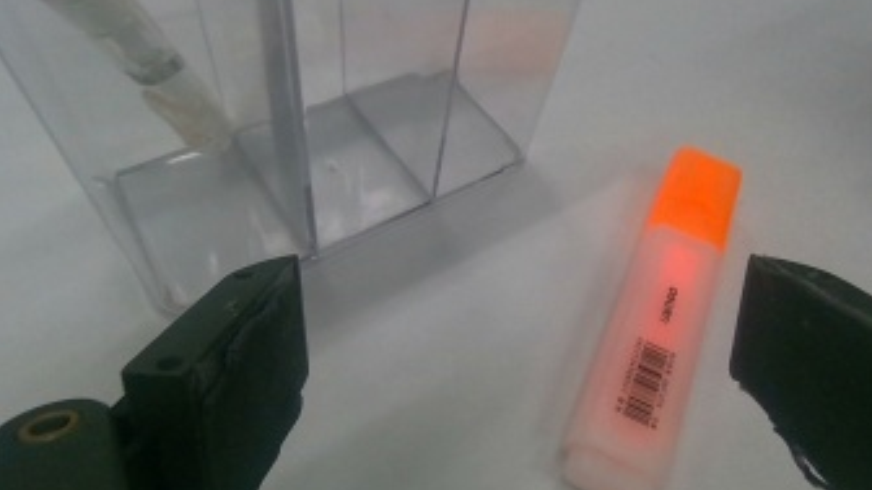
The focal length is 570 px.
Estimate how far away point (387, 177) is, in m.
0.156
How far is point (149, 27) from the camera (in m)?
0.087
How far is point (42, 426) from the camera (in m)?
0.062
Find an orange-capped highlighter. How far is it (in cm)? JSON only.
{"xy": [621, 442], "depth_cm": 13.3}
